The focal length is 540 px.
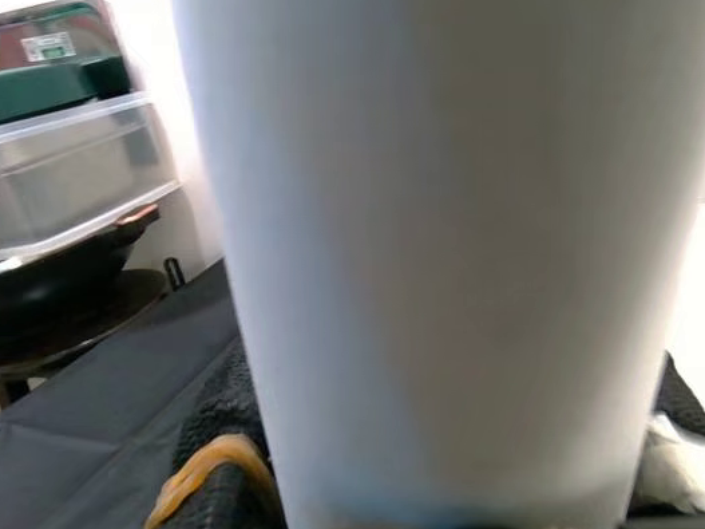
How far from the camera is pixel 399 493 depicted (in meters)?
0.07

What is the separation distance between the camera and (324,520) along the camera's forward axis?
7.5cm

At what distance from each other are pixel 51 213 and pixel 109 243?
71 millimetres

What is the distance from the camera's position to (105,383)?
525 mm

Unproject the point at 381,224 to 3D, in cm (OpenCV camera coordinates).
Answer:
(0.3, -0.4, 5.3)

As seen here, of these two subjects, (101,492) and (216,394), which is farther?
(101,492)

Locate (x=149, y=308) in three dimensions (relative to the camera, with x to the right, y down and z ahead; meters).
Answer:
(-0.246, 0.054, 0.659)

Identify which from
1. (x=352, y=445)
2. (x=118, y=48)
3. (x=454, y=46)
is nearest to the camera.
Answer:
(x=454, y=46)

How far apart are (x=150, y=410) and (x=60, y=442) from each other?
7.4 cm

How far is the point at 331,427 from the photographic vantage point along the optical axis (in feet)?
0.22

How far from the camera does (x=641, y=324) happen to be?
0.06m

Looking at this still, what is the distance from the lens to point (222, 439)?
75mm

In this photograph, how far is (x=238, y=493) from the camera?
0.07 m

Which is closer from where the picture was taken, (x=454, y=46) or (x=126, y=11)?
(x=454, y=46)

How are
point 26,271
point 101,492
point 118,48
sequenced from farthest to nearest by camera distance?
point 118,48
point 26,271
point 101,492

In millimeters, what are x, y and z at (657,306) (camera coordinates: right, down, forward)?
(35, 5, 61)

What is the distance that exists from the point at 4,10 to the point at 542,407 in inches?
38.94

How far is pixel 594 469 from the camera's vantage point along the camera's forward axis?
69mm

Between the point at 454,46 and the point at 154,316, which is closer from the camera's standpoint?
the point at 454,46

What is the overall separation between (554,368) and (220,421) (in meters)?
0.05

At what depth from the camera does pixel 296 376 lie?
0.07 m

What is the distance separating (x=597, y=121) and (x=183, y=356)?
1.753 feet

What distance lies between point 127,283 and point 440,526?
29.61 inches
